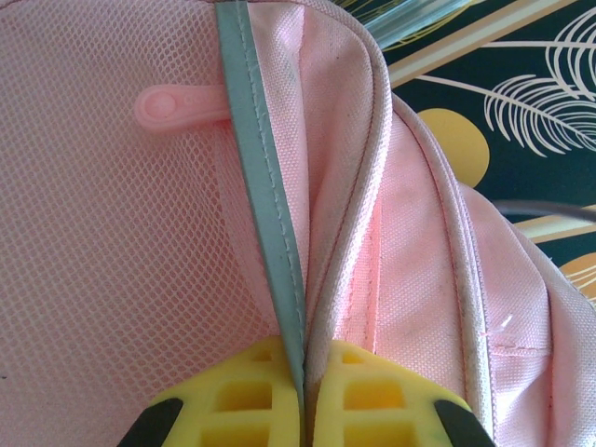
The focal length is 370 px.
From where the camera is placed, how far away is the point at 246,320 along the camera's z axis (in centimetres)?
10.6

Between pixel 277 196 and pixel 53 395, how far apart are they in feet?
0.269

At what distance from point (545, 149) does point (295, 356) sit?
68.6cm

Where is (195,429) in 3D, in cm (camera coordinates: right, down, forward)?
(-1.5, 3.1, 5.6)

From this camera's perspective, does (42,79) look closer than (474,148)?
Yes

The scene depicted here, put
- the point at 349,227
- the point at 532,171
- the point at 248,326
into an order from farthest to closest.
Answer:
the point at 532,171
the point at 248,326
the point at 349,227

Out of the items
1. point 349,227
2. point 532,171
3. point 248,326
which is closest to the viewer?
point 349,227

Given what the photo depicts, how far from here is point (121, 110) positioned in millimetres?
119

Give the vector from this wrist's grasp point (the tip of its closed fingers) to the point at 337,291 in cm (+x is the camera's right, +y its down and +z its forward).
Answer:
(0.7, -2.0, -1.6)

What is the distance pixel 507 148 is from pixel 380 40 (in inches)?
12.01

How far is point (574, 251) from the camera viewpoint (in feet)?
1.993

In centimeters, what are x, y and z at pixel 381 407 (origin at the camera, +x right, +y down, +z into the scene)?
(1.6, 3.5, 7.0)

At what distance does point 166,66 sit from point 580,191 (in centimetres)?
68.8

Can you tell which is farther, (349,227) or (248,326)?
(248,326)

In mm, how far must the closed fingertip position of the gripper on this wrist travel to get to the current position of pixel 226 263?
35

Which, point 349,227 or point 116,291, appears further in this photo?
point 116,291

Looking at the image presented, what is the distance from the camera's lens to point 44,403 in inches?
3.85

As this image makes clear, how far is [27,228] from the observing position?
0.114 m

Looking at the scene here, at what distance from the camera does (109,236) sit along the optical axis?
0.113 metres

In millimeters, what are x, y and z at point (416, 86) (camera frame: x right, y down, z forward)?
(226, -262, 688)

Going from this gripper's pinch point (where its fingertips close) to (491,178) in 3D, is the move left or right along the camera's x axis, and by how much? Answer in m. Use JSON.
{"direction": "right", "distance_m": 0.347}

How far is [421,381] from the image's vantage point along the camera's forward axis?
0.228 ft

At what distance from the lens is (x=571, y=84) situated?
0.573 m

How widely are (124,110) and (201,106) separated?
2.7cm

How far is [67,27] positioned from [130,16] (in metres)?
0.022

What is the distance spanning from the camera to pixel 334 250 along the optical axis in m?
0.082

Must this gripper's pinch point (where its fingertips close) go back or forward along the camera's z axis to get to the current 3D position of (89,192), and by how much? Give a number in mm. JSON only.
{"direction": "forward", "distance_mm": 22}
